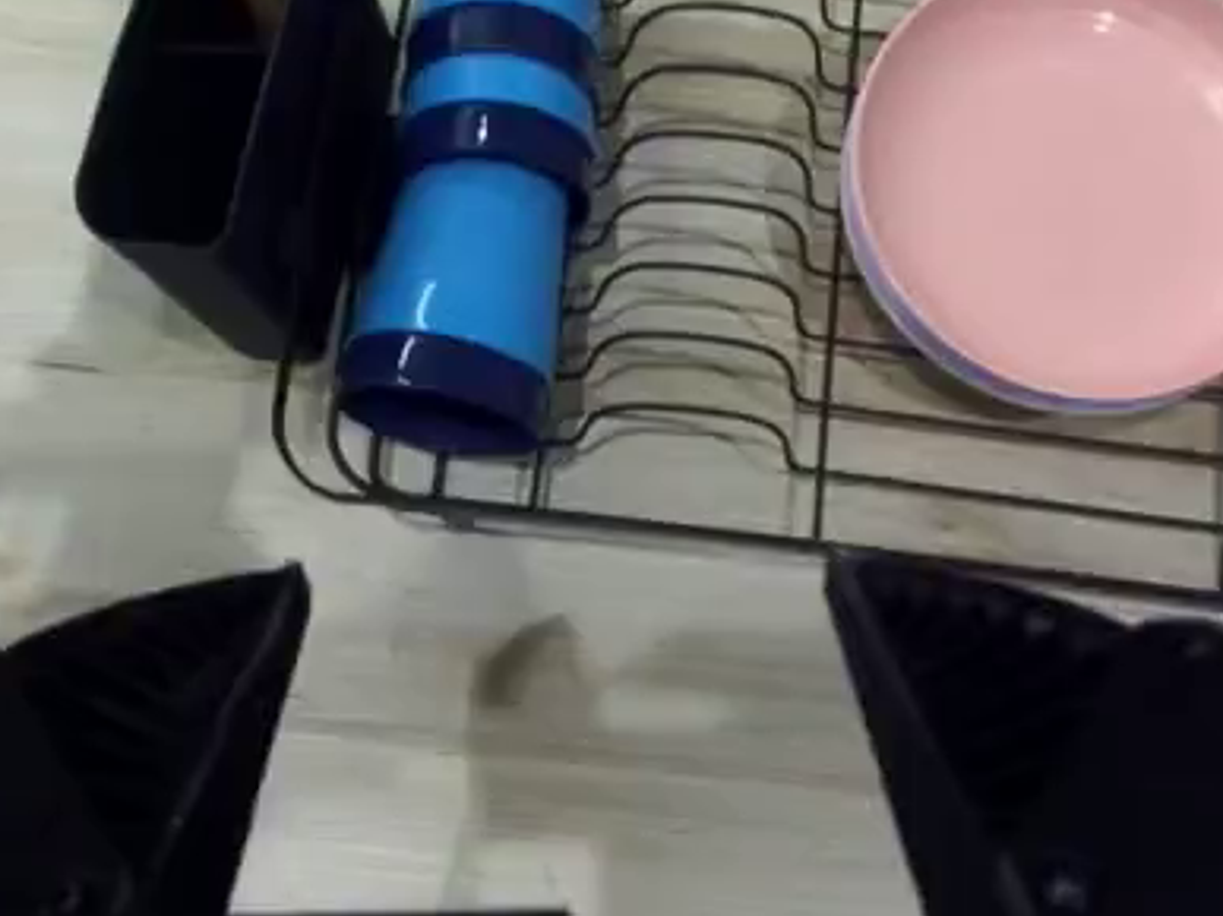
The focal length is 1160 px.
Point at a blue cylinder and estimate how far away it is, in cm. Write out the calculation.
Pixel: (478, 184)
Edges: (439, 451), (465, 159)
Span in pixels = √((465 - 439)² + (451 - 159)²) = 293 px
Real span ≈ 11.0 cm
Depth = focal length · real span / span in pixels = 1160 · 11.0 / 293 = 43.5 cm
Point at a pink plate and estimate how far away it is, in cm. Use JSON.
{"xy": [1076, 184], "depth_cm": 45.0}
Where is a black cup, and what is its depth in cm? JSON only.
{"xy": [206, 121], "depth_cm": 40.8}
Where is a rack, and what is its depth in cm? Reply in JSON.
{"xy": [791, 469], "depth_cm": 46.7}
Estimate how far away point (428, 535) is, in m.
0.465
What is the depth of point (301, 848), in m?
0.442
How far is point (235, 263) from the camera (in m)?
0.350
